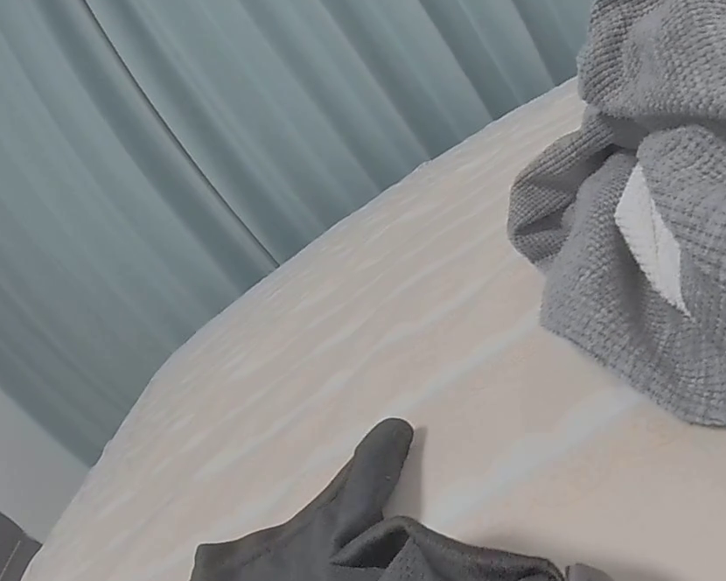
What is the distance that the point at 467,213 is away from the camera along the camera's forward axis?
0.425 meters

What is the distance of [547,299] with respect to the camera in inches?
5.89

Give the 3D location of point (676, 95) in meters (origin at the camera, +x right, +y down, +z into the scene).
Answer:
(0.081, -0.058, 0.101)

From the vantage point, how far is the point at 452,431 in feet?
0.583

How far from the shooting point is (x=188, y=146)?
1411 mm

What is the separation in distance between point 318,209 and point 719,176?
135.5cm

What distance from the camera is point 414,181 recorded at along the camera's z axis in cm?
83.6

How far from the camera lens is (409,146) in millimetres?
1284

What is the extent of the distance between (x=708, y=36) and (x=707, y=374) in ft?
0.320

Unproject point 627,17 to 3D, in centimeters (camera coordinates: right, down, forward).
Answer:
(9.5, -11.5, 14.8)

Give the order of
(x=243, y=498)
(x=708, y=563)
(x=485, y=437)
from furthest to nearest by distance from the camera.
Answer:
(x=243, y=498)
(x=485, y=437)
(x=708, y=563)

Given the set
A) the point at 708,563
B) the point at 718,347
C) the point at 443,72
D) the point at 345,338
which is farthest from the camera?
the point at 443,72

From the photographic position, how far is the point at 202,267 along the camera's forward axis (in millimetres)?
1586

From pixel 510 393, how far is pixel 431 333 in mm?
98

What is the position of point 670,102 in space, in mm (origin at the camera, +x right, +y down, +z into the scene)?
(83, -58, 105)

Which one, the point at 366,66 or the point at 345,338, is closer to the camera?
the point at 345,338

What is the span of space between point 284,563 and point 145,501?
0.329 metres

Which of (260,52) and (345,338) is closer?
(345,338)

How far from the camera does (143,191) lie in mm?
1507

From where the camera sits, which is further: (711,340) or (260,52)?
(260,52)

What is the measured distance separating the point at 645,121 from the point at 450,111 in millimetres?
1178

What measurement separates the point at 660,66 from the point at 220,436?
40.7cm

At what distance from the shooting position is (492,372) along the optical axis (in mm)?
191
